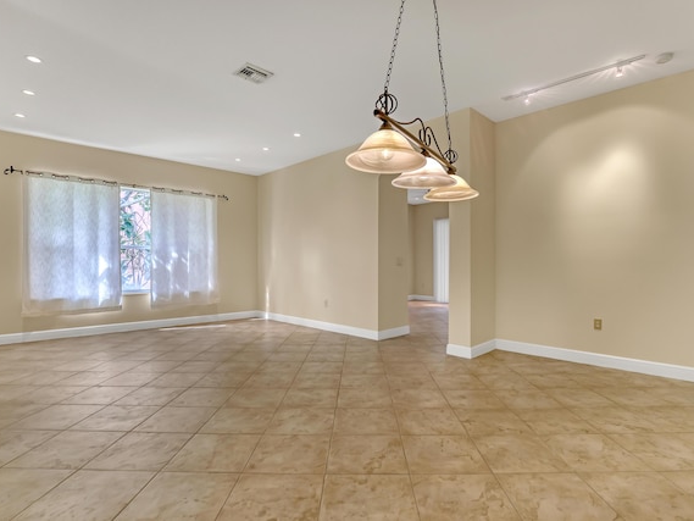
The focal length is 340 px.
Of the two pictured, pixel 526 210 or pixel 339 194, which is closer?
pixel 526 210

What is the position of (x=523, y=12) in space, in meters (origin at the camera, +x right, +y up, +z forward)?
(1.30, 1.82, 2.49)

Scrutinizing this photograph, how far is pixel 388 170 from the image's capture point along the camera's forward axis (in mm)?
2172

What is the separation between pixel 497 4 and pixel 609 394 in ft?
10.7

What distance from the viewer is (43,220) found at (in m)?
5.09

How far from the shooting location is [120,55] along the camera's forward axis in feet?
10.0

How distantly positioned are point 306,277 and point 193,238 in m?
2.30

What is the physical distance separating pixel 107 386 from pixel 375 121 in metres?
4.11

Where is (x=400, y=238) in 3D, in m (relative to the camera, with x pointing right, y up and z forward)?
(0.86, 0.35, 5.44)

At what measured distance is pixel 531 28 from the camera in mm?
2661

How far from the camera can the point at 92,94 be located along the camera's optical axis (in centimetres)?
377

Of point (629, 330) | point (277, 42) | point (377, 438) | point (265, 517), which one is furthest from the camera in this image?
point (629, 330)

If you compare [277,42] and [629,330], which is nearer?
[277,42]

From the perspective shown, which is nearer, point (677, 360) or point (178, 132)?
point (677, 360)

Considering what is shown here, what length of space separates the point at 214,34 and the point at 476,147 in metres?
3.01

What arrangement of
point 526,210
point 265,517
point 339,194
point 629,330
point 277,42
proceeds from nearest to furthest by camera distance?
point 265,517 → point 277,42 → point 629,330 → point 526,210 → point 339,194

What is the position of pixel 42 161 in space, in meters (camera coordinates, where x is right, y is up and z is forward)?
(-4.51, 1.46, 5.14)

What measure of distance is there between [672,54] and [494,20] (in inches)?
71.1

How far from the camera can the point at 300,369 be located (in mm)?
3738

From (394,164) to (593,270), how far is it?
3.04 m

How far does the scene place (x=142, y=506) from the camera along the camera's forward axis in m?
1.64

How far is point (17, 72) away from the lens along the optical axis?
334cm

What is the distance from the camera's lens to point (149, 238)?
606cm
